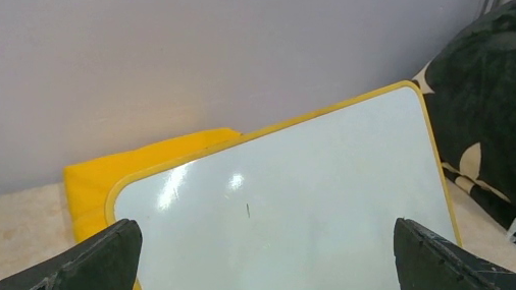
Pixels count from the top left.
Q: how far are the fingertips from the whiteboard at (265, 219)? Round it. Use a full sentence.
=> The Euclidean distance from the gripper fingertips to the whiteboard is 0.20 metres.
